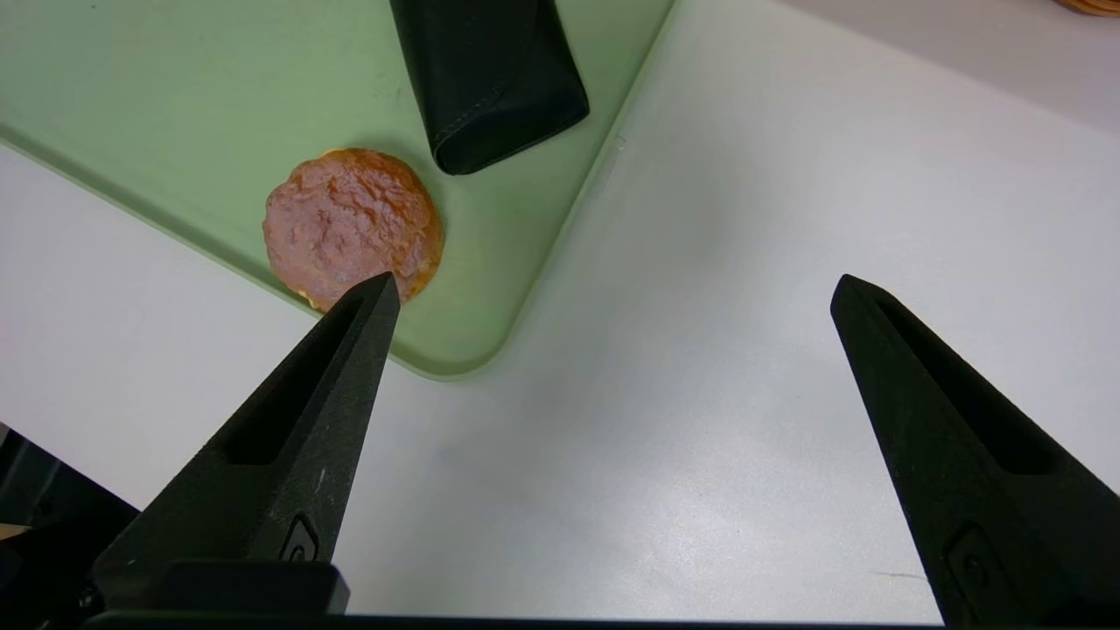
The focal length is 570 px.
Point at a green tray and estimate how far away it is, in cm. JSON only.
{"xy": [174, 106], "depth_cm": 29.6}
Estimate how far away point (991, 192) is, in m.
0.243
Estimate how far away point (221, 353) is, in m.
0.292
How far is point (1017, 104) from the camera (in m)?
0.243
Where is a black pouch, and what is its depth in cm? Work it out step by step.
Position in the image: (486, 71)
Edge pixels: (414, 91), (569, 47)
Span in pixels = sqrt((569 - 414)**2 + (91 - 47)**2) = 161 px
True span ~ 7.0 cm
Depth = focal length * true span / span in pixels = 570 * 7.0 / 161 = 24.8 cm
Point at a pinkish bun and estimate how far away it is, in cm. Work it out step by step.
Position in the image: (350, 224)
Edge pixels: (263, 238), (440, 218)
Span in pixels = sqrt((440 - 263)**2 + (238 - 218)**2) = 178 px
True span ~ 7.2 cm
Depth = focal length * true span / span in pixels = 570 * 7.2 / 178 = 23.1 cm
